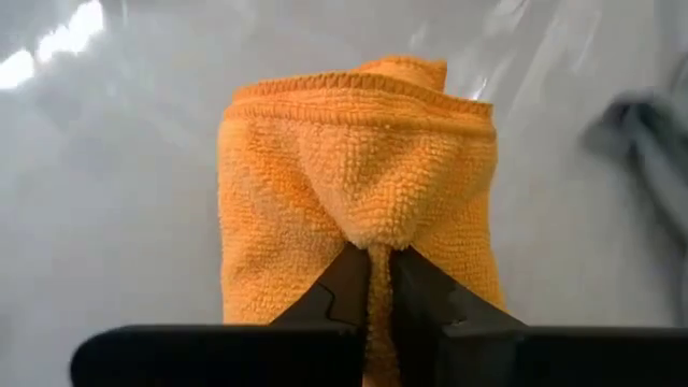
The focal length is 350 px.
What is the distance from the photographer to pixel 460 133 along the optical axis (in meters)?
0.107

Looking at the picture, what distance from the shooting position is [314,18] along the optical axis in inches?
8.74

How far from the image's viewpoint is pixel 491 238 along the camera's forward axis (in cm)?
17.4

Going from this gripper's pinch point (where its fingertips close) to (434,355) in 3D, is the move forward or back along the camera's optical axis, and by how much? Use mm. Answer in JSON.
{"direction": "back", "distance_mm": 49}

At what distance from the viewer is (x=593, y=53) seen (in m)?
0.239

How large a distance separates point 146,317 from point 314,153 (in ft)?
0.342

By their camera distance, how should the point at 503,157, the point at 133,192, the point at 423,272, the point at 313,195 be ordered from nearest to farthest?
the point at 423,272, the point at 313,195, the point at 133,192, the point at 503,157

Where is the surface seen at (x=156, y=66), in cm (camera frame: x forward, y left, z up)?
(19.3, 10.7, 7.3)

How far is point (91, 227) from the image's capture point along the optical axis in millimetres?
154

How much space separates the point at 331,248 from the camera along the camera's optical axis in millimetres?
100

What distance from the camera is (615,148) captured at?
206mm

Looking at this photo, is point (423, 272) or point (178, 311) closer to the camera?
point (423, 272)

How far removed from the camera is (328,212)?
0.101 metres

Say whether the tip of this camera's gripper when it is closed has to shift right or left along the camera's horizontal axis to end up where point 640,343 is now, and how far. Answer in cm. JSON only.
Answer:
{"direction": "right", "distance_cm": 2.0}

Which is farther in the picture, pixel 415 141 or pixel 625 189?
pixel 625 189

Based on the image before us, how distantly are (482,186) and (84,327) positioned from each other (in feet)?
0.527

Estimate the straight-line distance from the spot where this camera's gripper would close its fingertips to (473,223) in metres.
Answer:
0.032

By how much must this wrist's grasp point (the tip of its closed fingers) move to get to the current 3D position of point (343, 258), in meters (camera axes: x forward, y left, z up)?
(-0.021, 0.011, 0.003)

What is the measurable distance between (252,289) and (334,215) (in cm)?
3.6

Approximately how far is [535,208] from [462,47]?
115 mm

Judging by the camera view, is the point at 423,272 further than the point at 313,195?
No

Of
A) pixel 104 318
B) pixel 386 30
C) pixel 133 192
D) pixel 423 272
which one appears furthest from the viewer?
pixel 386 30

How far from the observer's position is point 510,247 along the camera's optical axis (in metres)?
0.172

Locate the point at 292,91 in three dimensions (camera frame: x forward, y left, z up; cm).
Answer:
(10.8, 1.7, 3.3)

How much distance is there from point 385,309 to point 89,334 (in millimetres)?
125

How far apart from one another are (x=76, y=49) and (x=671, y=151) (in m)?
0.335

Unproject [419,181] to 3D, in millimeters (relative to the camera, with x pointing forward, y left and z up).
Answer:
(95, -20, 4)
